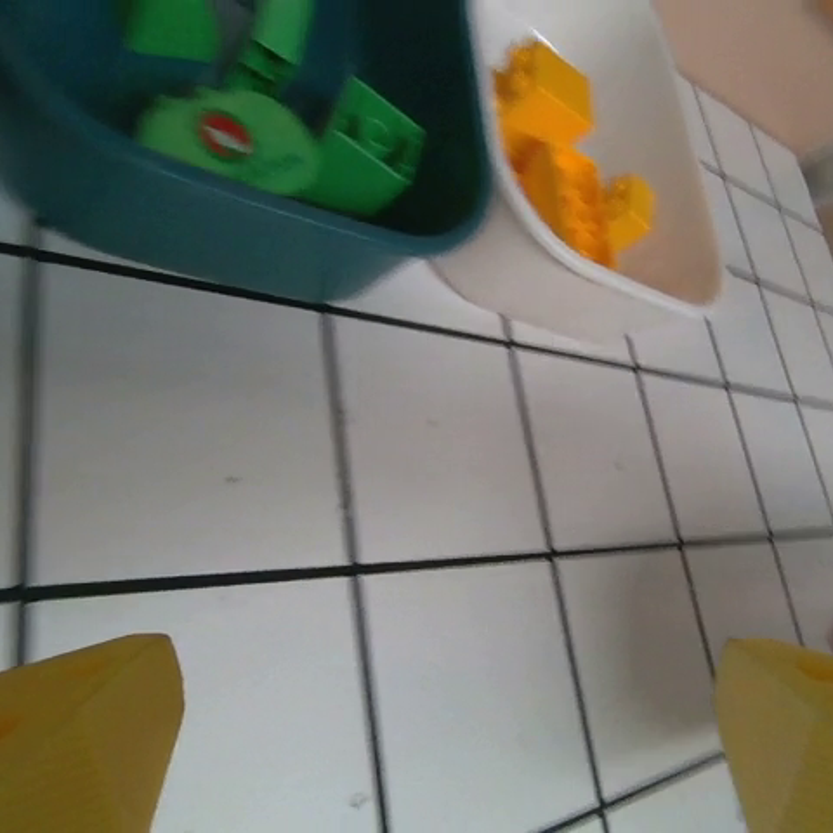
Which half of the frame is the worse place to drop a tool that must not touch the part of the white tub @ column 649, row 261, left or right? right
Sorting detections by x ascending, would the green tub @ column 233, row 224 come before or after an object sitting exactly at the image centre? before
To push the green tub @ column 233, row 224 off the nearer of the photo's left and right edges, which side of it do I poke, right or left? right
